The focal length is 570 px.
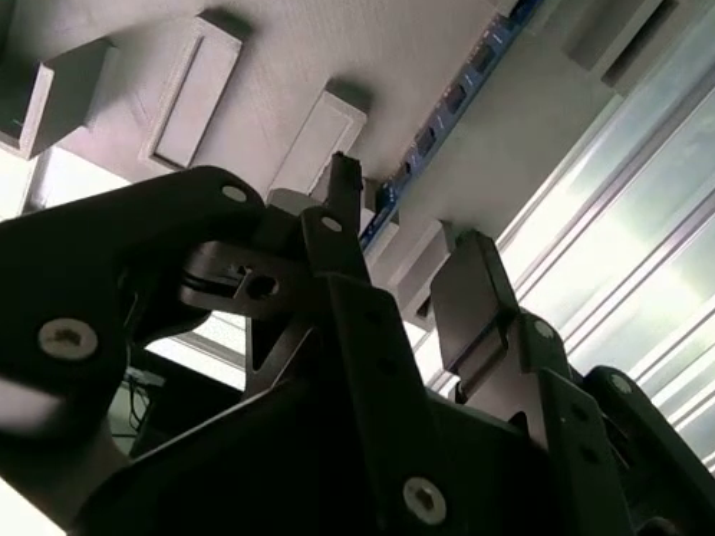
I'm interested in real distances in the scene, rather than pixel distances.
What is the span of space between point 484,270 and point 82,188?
0.580 ft

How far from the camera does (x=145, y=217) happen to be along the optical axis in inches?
3.57

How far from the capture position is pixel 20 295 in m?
0.068

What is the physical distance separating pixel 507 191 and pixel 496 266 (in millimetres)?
90

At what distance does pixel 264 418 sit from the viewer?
2.89 inches

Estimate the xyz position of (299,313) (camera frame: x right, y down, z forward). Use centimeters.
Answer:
(-1.0, 0.8, 10.0)

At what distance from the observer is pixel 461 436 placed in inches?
3.33

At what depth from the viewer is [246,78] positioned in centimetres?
20.0

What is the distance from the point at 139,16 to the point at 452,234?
0.138 meters

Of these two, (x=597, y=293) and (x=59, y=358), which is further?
(x=597, y=293)

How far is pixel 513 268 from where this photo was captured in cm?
24.7

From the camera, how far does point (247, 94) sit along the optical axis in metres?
0.203

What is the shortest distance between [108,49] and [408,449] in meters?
0.185

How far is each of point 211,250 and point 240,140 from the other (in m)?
0.123

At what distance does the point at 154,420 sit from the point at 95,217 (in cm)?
106.8

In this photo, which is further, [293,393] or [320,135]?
[320,135]

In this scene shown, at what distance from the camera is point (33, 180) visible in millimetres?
233

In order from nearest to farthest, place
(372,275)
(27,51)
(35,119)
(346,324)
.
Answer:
(346,324) < (35,119) < (27,51) < (372,275)

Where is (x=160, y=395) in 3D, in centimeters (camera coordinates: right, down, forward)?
(-37.7, 24.4, 108.9)

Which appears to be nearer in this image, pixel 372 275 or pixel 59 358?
pixel 59 358

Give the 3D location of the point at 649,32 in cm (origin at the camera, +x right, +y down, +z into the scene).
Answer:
(8.9, -7.2, 17.0)

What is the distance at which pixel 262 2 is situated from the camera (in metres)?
0.187

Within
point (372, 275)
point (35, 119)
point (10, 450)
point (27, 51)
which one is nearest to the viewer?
point (10, 450)
